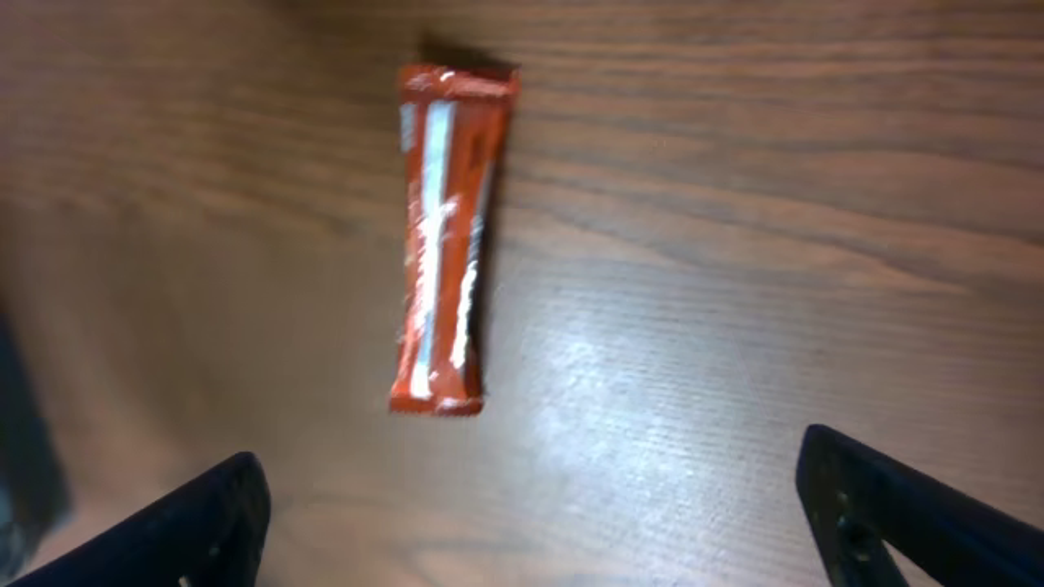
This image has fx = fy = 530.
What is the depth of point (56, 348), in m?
0.41
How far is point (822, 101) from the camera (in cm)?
19.5
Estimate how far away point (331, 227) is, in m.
0.28
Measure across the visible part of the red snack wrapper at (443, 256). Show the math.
True span ≈ 16.6 cm
Endpoints: (431, 412), (459, 71)
Span in pixels = √((459 - 431)² + (412 - 71)²) = 342 px
